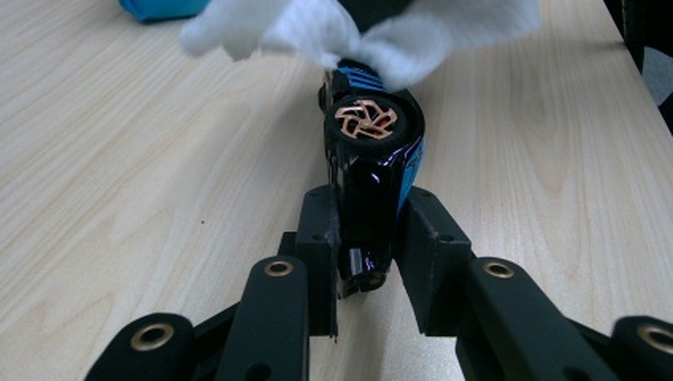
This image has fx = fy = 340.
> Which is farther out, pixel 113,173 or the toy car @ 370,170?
Pixel 113,173
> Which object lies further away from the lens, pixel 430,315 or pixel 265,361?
Pixel 430,315
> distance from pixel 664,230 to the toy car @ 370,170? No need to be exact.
6 inches
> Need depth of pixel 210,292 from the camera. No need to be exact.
5 inches
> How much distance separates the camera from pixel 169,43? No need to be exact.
9 inches
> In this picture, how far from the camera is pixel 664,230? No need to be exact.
6 inches
